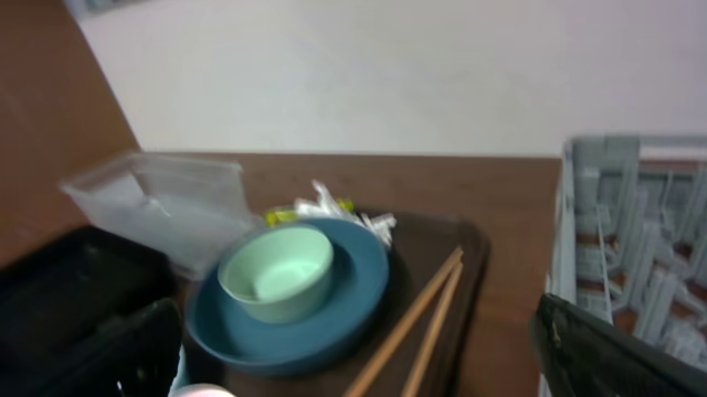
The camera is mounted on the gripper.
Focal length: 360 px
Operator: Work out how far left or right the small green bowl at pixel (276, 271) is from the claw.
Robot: 9.0 centimetres to the left, roughly.
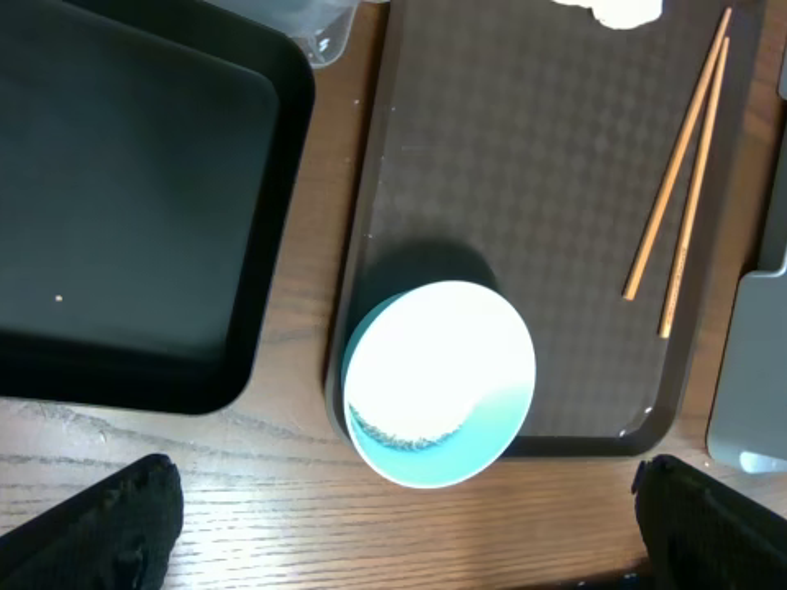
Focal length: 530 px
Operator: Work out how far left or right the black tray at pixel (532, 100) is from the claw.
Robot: 8.2 centimetres to the right, roughly.
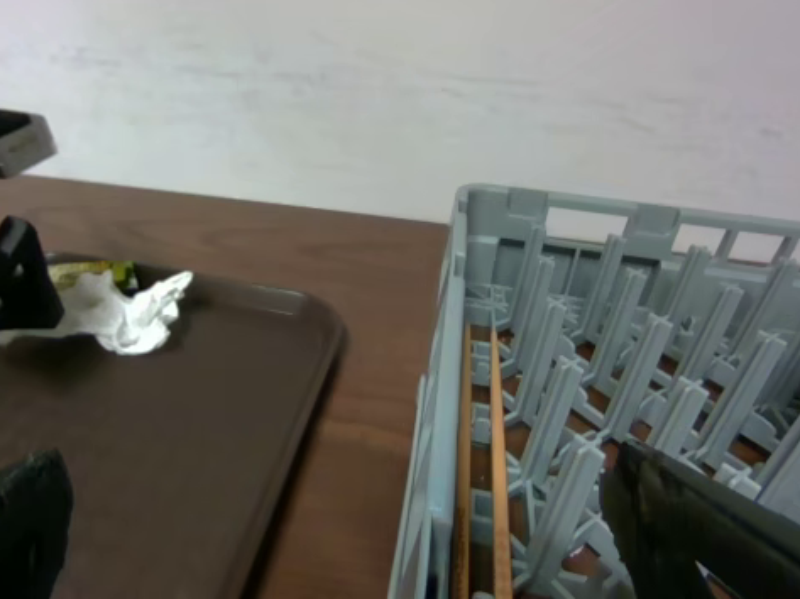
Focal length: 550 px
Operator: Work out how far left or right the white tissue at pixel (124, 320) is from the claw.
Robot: 14.5 centimetres to the left, roughly.
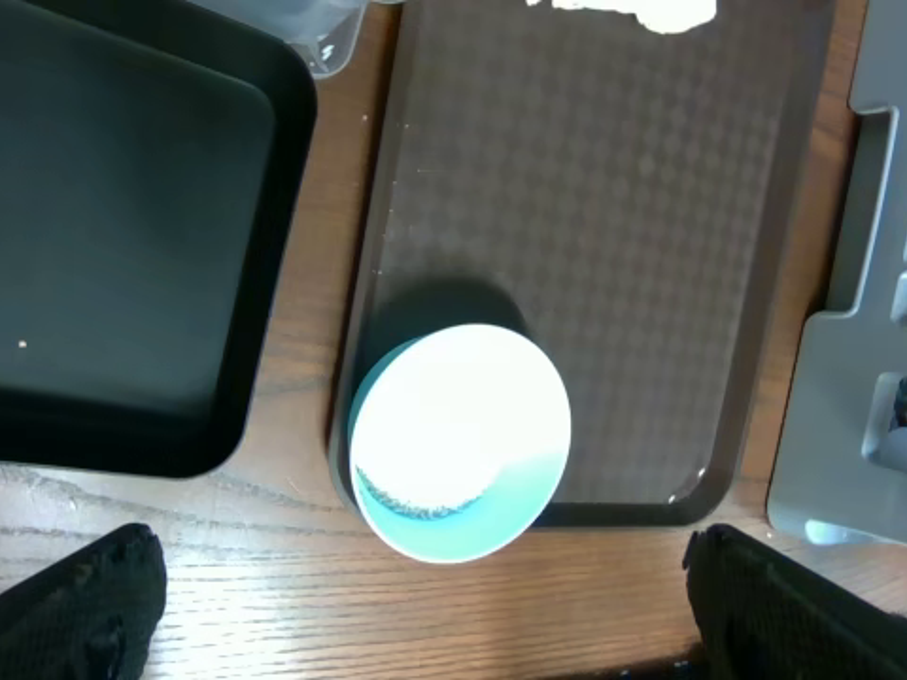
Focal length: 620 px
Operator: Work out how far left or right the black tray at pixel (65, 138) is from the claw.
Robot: 14.9 centimetres to the left, roughly.
